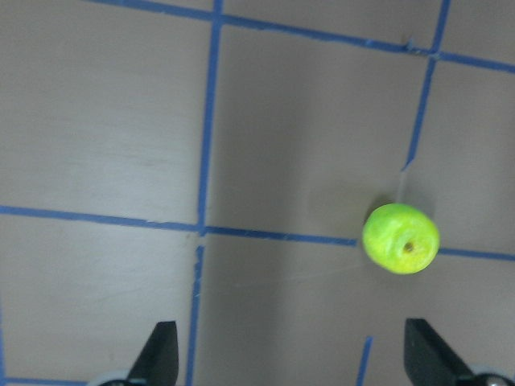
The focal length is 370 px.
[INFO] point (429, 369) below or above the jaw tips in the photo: below
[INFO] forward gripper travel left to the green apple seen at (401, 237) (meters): 0.280
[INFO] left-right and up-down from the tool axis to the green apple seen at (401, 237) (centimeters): right by 15.2 / down by 2.5
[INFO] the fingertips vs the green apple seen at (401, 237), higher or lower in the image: lower
